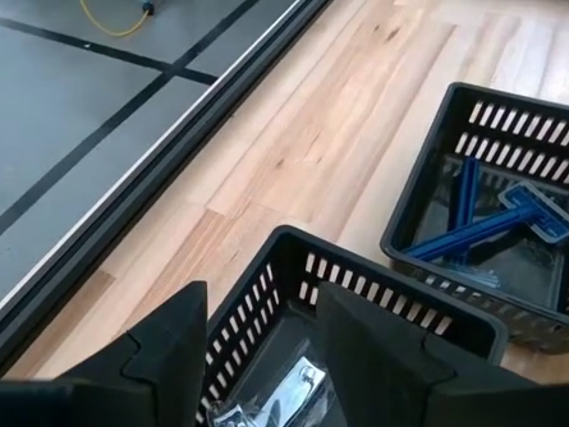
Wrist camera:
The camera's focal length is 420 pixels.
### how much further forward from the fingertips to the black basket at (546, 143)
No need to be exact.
About 18 centimetres

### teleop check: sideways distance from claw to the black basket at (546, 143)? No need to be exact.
Right by 20 centimetres

